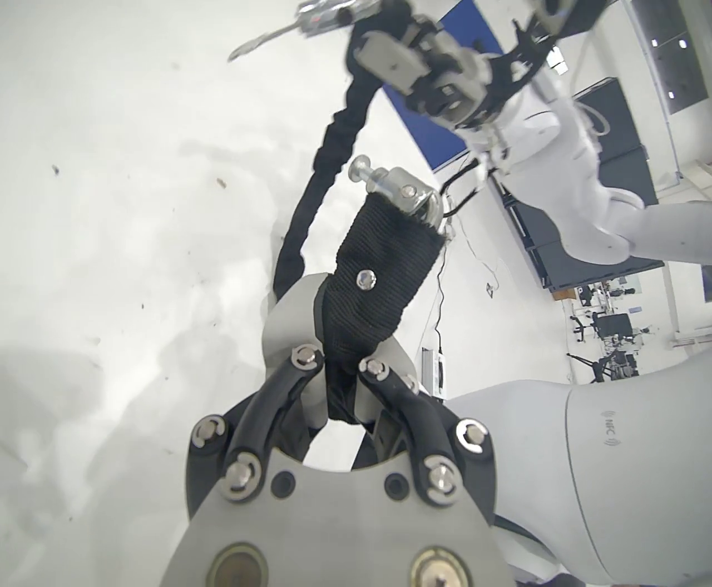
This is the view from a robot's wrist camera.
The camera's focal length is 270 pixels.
From where this photo was taken, how far away is the spot at column 232, row 441? -> 6.5 centimetres
Nearer to camera: the spot at column 589, row 281, or the spot at column 486, row 83? -> the spot at column 486, row 83
From where this photo was taken, how far away is the spot at column 253, row 28? -> 35.1 centimetres
Report the depth value at the spot at column 475, row 256. -> 253.9 centimetres
What's nearer the camera in this picture, the spot at column 481, row 246 or the spot at column 197, row 149? -> the spot at column 197, row 149
